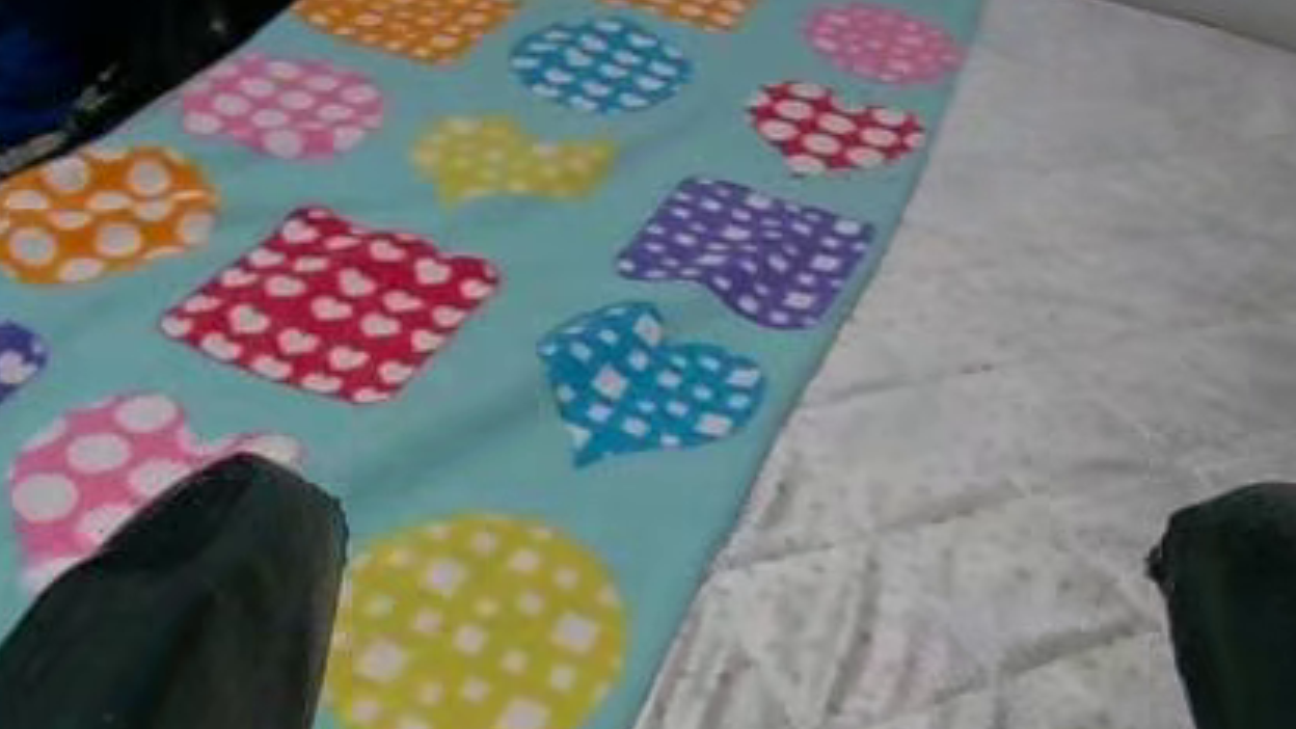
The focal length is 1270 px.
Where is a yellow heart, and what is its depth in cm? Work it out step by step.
Location: (475, 157)
Opposite edges: (416, 160), (612, 154)
Size in the image = √((612 − 416)² + (160 − 154)²) = 196 px
True size ≈ 13.0 cm
Distance = focal length × true size / size in the image = 1270 × 13.0 / 196 = 84.2 cm
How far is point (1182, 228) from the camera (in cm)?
90.5
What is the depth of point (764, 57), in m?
0.990
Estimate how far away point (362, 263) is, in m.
0.730
